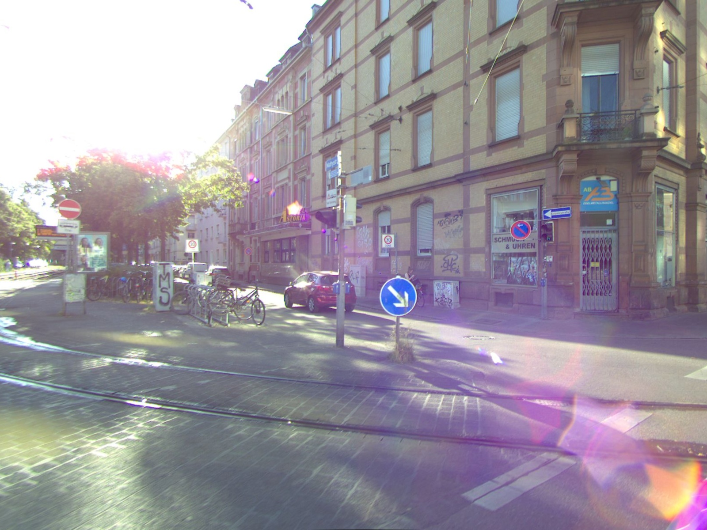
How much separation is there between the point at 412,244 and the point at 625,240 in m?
8.57

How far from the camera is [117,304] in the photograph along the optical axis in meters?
17.5

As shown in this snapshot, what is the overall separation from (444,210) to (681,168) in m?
7.92

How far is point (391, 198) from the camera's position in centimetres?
2080

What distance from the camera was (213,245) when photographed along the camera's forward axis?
53982 mm

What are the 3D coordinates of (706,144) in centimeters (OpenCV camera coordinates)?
(1196, -393, 1443)

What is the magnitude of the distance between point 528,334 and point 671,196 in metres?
7.52

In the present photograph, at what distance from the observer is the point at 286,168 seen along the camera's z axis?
3264cm

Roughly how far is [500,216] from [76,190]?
106 ft

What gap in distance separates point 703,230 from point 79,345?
1797 cm

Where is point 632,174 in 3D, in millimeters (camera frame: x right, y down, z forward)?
(8095, -2536, 12432)

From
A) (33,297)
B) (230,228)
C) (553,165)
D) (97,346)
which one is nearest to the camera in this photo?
(97,346)

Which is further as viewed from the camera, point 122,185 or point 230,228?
point 230,228

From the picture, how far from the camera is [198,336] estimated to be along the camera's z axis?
9.75 m

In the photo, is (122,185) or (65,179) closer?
(122,185)

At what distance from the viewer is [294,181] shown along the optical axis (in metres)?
31.3

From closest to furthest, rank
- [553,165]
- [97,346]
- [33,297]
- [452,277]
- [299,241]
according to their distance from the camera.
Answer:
[97,346], [553,165], [452,277], [33,297], [299,241]

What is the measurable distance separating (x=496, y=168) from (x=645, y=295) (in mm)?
5901

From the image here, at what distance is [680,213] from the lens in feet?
45.6

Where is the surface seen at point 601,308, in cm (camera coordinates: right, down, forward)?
(737, 126, 1284)

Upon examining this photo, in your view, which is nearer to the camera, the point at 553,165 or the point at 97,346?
the point at 97,346

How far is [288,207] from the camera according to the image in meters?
31.9

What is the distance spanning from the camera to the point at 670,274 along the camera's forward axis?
14.0 metres
